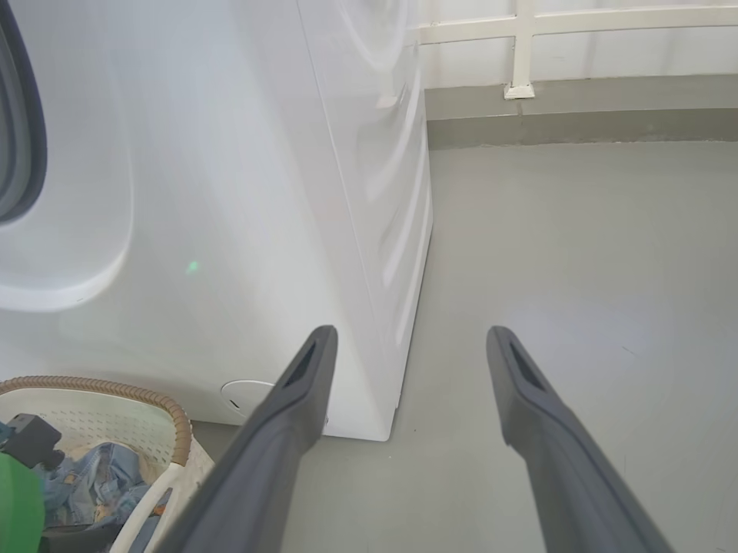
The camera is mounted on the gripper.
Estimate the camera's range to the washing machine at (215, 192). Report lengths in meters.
0.195 meters
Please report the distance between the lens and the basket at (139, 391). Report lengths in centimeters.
36.0 centimeters
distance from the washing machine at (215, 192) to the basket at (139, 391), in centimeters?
25.7 centimeters
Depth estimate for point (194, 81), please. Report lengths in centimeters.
15.6 centimeters
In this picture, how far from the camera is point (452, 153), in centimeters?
88.2 centimeters
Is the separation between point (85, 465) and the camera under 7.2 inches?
No
